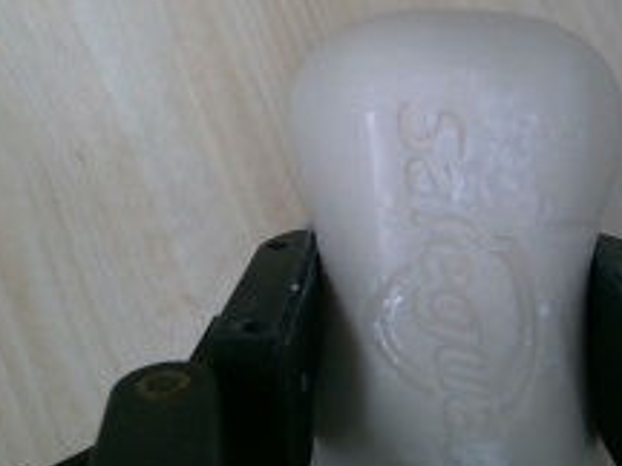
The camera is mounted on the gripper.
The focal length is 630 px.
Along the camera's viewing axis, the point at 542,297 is 3.1 in out.
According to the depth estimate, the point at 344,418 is 3.3 in from the camera.
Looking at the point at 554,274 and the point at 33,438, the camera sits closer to the point at 554,274.
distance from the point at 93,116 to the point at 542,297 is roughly 4.4 in
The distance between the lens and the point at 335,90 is 3.3 in.
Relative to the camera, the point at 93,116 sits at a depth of 5.9 in.
